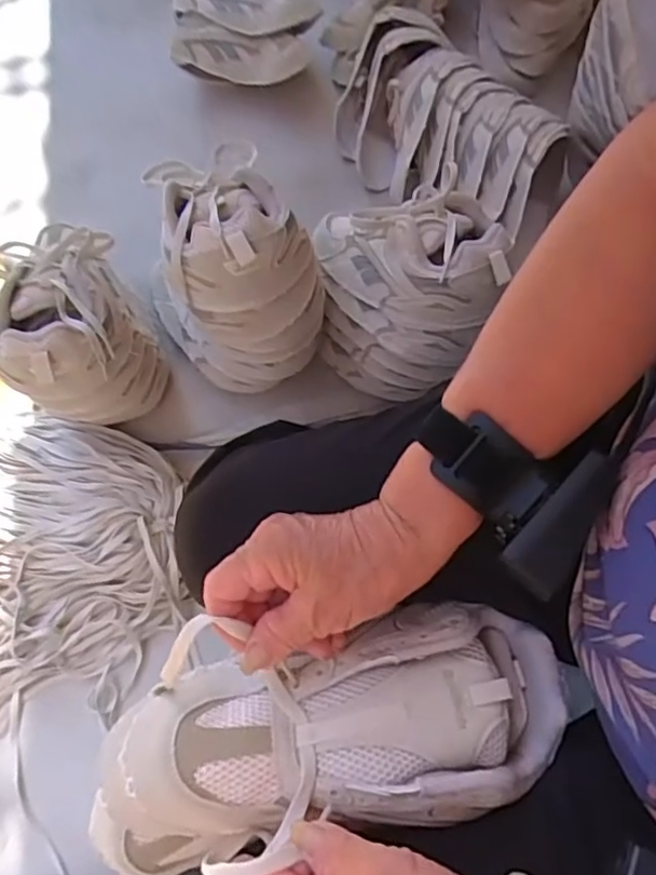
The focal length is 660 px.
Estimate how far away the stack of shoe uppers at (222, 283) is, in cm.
69.9
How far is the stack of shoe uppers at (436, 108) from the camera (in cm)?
92.0
